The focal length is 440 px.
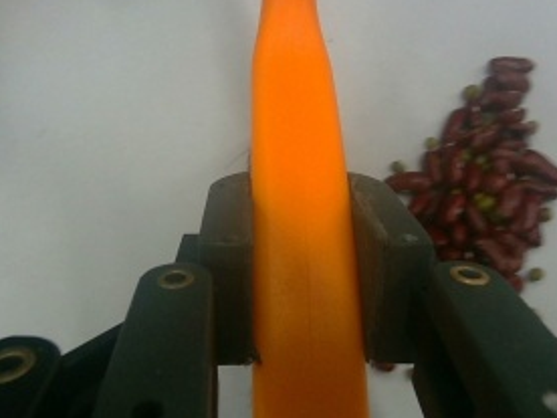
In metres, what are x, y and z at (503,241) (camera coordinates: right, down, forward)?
(0.076, 0.011, 0.150)

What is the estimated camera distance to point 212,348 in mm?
61

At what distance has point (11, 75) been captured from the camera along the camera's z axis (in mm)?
220

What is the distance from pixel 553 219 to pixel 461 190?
0.103 ft

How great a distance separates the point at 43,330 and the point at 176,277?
11.5 centimetres

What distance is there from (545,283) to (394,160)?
0.216 ft

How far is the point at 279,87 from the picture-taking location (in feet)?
0.308

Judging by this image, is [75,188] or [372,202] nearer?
[372,202]

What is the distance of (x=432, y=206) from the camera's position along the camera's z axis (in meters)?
0.159

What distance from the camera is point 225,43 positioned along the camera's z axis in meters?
0.209

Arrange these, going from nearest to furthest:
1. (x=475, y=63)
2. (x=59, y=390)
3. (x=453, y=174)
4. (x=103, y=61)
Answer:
(x=59, y=390)
(x=453, y=174)
(x=475, y=63)
(x=103, y=61)

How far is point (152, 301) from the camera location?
6.8 cm

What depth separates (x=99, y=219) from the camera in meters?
0.178

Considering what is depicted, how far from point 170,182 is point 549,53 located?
0.163 meters

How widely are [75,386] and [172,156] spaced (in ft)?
0.434

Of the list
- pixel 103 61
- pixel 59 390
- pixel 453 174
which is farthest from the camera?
pixel 103 61

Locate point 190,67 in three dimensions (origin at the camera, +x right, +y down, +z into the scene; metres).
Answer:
(-0.041, -0.066, 0.206)

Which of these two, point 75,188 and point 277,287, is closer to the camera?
point 277,287

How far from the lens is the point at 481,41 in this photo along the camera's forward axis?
18.9 centimetres

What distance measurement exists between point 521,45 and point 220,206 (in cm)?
16.2

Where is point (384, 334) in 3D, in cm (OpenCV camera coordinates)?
(2.0, 2.3, 8.1)

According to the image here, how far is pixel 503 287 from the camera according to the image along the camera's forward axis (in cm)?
7.2

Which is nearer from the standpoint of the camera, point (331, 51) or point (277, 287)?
point (277, 287)
